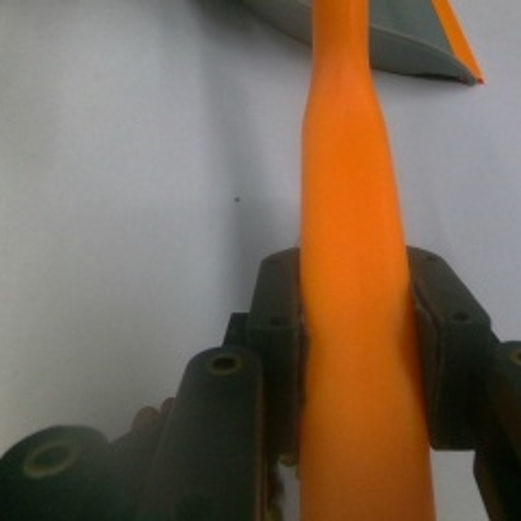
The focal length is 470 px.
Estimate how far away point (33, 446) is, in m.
0.059
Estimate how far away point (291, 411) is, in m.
0.077
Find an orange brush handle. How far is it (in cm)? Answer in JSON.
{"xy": [365, 452], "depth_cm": 7.2}
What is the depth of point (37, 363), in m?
0.142
